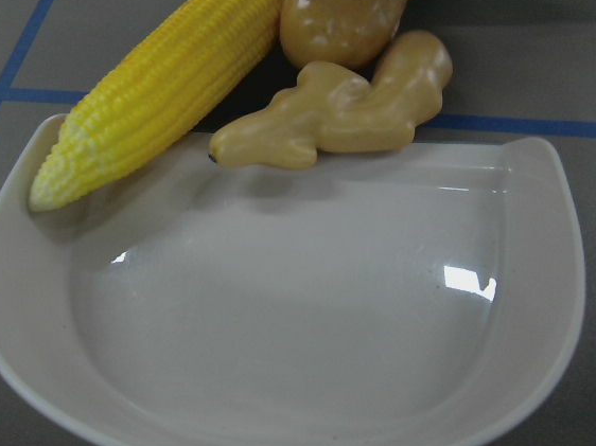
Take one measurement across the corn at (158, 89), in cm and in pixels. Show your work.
True size ≈ 4.5 cm
Edges: (126, 56), (193, 126)
Apparent size = √((193 − 126)² + (126 − 56)²) = 97 px
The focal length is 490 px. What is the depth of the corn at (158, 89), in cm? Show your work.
Distance from the camera = focal length × true size / apparent size = 490 × 4.5 / 97 = 22.7 cm
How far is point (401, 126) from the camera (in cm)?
22.7
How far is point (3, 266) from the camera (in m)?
0.197
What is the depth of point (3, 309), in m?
0.186
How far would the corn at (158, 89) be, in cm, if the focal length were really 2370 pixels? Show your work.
Distance from the camera = focal length × true size / apparent size = 2370 × 4.5 / 97 = 109.9 cm
